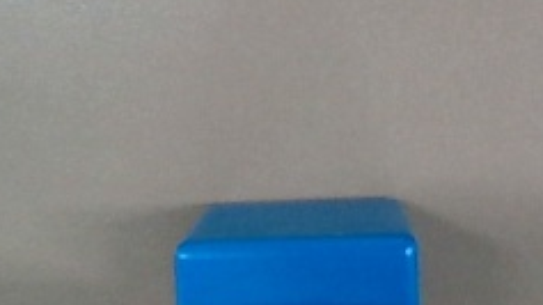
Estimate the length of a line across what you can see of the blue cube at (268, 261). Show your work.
Physical span ≈ 4.9 cm
Opposite edges: (174, 267), (417, 253)
Span in the image = sqrt((417 - 174)^2 + (267 - 253)^2) = 243 px
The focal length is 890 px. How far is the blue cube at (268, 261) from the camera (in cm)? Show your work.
Distance from the camera = focal length * physical span / span in the image = 890 * 4.9 / 243 = 17.9 cm
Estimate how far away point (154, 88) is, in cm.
22.2
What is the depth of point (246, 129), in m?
0.22
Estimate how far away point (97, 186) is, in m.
0.22
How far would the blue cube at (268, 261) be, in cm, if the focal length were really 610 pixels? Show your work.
Distance from the camera = focal length * physical span / span in the image = 610 * 4.9 / 243 = 12.3 cm
